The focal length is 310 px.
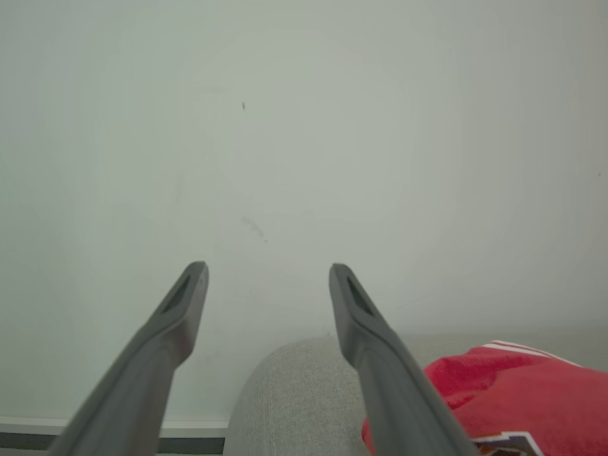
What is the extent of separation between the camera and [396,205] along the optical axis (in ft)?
1.54

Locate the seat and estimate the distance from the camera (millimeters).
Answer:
(293,393), 268 millimeters

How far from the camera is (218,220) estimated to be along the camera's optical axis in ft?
1.42

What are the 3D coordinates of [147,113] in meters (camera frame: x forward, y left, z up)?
(0.386, 0.201, 0.148)

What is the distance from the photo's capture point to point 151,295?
439 mm

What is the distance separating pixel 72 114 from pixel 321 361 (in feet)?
1.40

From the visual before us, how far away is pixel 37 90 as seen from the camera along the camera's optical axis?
0.36 metres

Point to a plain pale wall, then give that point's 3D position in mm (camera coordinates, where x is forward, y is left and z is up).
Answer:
(274,159), at (426, 42, 93)

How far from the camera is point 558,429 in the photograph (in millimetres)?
131

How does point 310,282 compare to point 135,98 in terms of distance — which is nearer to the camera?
point 135,98

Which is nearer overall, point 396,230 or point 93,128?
point 93,128

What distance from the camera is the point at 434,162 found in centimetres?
46.3

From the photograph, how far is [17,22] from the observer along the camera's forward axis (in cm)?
33.8

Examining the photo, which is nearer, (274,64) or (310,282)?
(274,64)

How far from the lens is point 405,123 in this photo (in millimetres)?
443

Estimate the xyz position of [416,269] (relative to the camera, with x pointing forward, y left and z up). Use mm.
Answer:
(501, -174, -66)

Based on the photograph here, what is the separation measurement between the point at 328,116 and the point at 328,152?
0.04m

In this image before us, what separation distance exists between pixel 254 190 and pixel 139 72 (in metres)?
0.20

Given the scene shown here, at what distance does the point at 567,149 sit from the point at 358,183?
0.32 metres
